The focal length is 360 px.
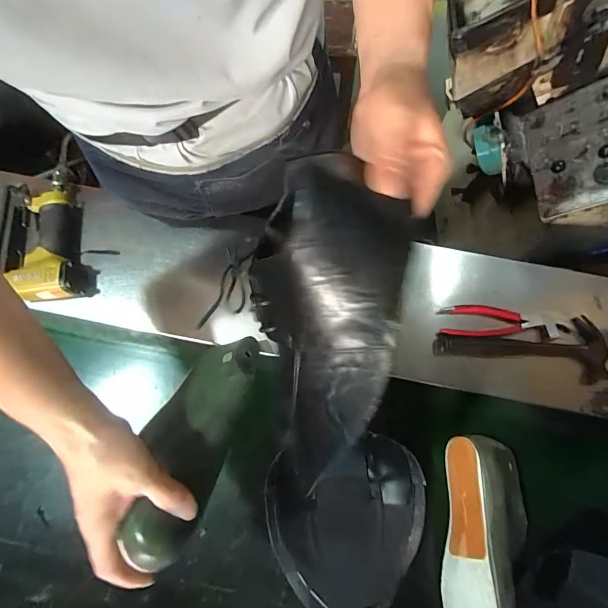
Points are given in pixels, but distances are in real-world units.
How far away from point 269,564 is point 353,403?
1.243ft

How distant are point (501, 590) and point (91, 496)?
0.440m

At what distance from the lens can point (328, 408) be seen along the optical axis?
0.259 metres

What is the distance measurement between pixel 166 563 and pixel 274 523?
18.0 centimetres

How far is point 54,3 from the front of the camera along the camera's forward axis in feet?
0.639

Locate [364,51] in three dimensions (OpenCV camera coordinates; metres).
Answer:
(0.051, -0.213, 0.305)

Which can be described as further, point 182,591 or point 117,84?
point 182,591

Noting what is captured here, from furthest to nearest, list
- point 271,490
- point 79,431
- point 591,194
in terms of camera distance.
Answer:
point 591,194, point 271,490, point 79,431

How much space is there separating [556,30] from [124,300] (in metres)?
0.819

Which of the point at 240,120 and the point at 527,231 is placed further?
the point at 527,231

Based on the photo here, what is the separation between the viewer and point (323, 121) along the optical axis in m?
0.549

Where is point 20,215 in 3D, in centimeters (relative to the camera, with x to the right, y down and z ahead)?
(-45.3, -14.2, 57.7)

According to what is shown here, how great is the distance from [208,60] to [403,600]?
635mm

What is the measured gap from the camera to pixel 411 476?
0.477m

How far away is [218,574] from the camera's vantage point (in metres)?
0.479

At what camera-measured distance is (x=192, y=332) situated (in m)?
0.546

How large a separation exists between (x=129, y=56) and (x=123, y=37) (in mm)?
12

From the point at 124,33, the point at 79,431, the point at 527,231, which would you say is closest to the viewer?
the point at 124,33

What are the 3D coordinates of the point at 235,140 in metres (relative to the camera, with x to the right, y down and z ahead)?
(-0.069, -0.166, 0.367)

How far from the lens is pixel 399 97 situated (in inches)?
9.34

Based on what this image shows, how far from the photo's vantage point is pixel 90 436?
0.287 m

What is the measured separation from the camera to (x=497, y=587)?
0.404 m

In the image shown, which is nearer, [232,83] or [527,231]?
[232,83]
